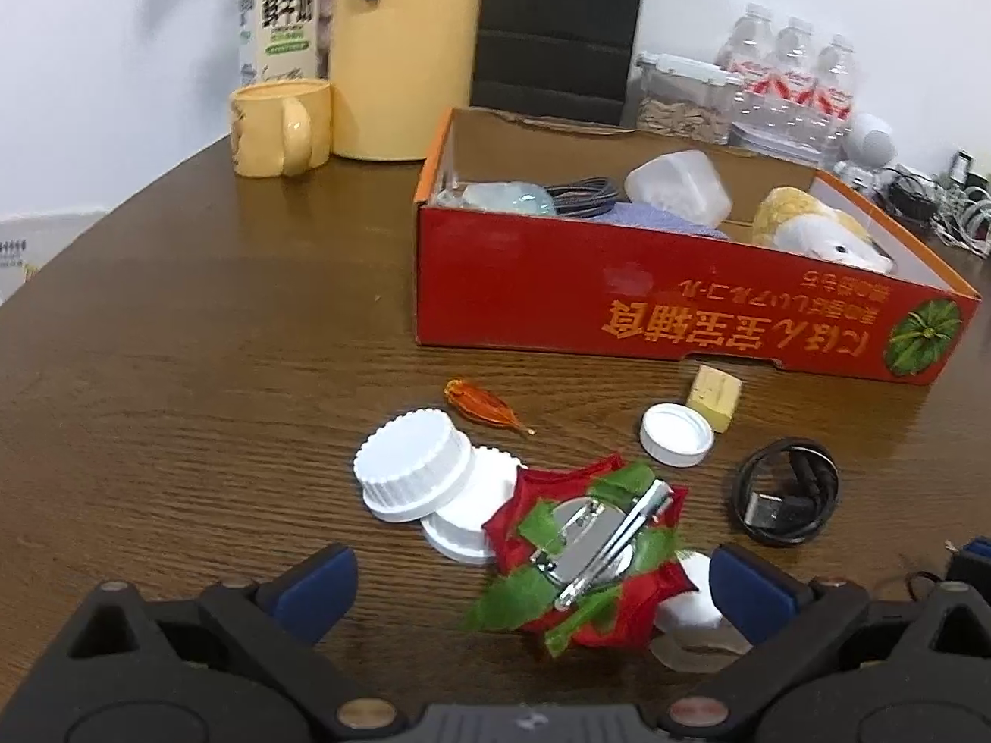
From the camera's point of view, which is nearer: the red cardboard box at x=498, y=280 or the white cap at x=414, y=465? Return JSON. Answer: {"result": "white cap"}
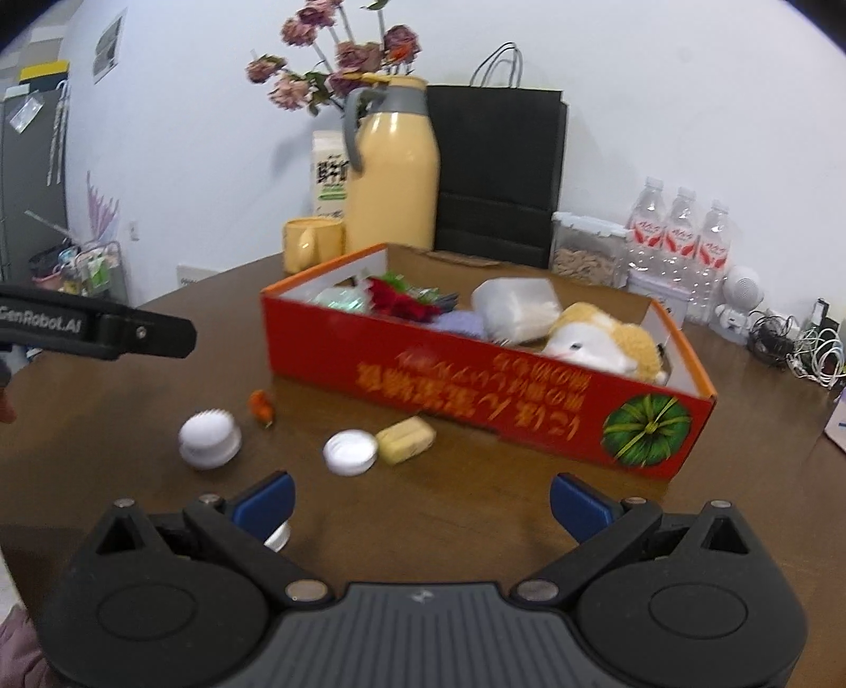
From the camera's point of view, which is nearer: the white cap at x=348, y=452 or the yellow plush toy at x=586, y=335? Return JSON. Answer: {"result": "white cap"}
